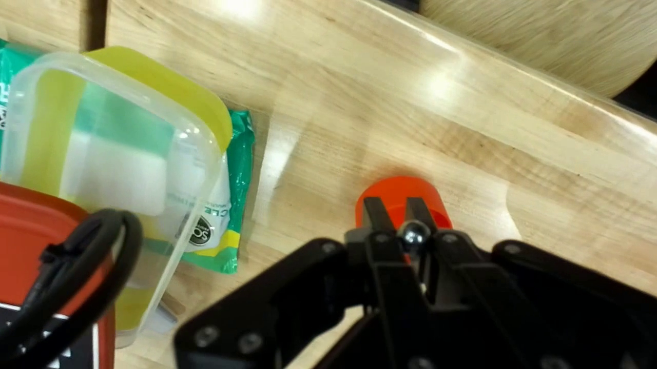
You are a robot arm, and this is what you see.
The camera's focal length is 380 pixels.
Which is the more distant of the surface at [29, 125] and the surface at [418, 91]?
the surface at [418, 91]

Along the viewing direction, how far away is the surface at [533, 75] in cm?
around 27.0 cm

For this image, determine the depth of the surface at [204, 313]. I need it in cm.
around 9.1 cm

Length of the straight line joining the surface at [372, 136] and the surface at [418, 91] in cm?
around 4.9 cm

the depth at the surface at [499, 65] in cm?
around 26.9 cm

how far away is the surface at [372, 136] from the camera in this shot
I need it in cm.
around 30.4 cm

